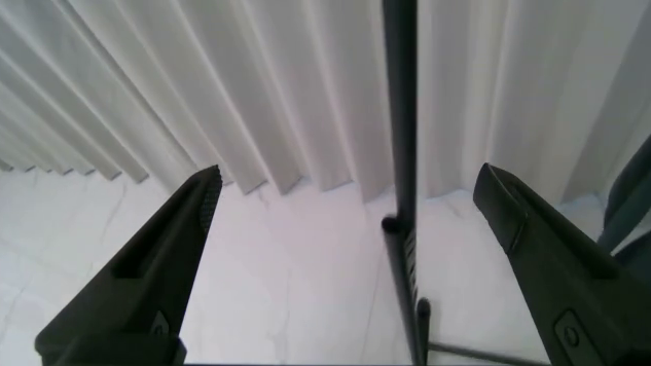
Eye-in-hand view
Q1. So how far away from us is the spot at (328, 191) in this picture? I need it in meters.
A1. 1.365

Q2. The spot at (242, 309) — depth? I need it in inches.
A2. 45.8

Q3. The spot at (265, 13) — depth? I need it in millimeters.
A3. 856

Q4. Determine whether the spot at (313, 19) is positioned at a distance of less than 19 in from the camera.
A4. No

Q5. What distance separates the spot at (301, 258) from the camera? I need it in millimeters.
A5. 1229

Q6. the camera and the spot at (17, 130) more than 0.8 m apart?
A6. Yes

